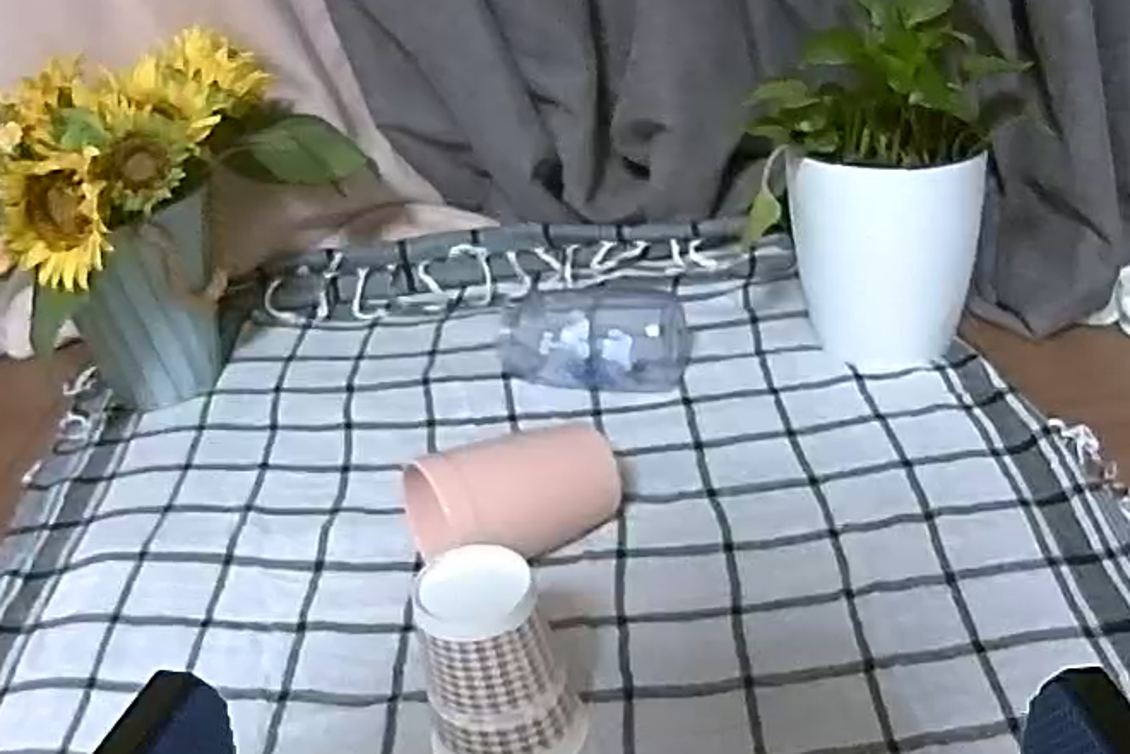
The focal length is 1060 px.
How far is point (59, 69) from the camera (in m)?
0.662
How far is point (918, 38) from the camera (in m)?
0.615
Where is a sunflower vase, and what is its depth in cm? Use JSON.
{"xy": [134, 240], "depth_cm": 67.5}
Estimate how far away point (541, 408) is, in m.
0.710
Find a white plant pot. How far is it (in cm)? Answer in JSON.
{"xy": [887, 240], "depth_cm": 65.9}
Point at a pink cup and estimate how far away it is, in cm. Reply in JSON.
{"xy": [514, 489], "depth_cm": 54.3}
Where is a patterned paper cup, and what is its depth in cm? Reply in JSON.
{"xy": [502, 669], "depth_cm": 41.1}
